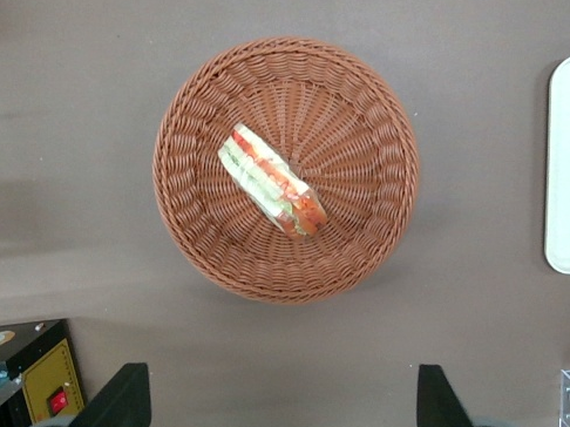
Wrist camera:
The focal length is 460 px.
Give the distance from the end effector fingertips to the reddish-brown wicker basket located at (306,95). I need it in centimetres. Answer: 41.4 centimetres.
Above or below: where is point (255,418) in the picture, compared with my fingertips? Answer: Below.
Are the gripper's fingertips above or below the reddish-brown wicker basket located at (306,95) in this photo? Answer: Below.
